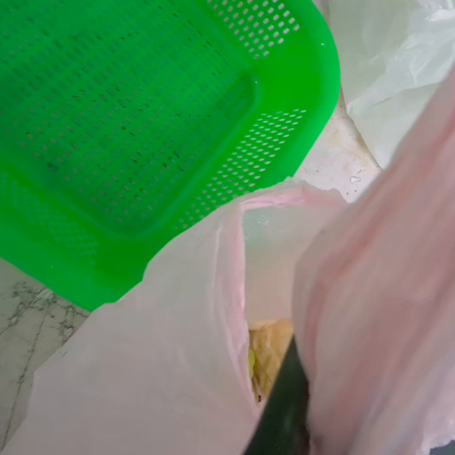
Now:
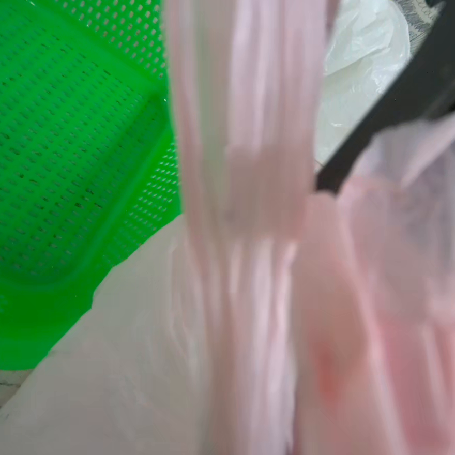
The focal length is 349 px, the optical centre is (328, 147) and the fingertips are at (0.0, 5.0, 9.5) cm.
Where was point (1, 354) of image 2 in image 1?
[78, 288]
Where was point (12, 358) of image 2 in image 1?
[86, 295]
